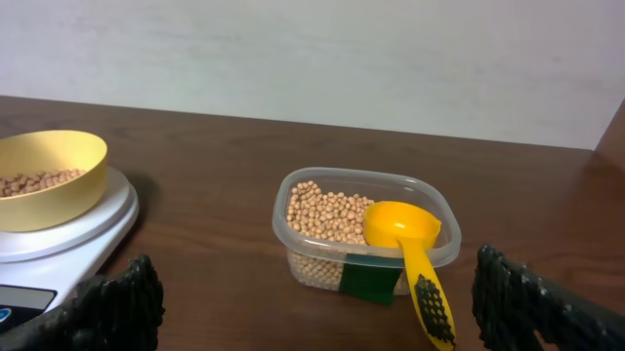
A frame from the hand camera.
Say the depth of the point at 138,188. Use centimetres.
40.3 cm
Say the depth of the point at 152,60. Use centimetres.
56.4 cm
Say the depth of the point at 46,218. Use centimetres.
26.1 cm
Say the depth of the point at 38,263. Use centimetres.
26.5 cm
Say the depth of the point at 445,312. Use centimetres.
18.8 cm
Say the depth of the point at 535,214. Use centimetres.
43.6 cm
